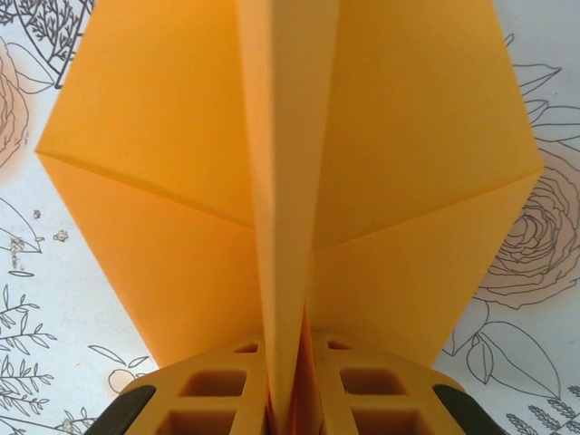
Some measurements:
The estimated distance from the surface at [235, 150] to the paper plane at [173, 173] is 0.5 inches.
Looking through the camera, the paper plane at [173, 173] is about 3.0 inches away.
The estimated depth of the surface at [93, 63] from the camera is 3.0 inches.
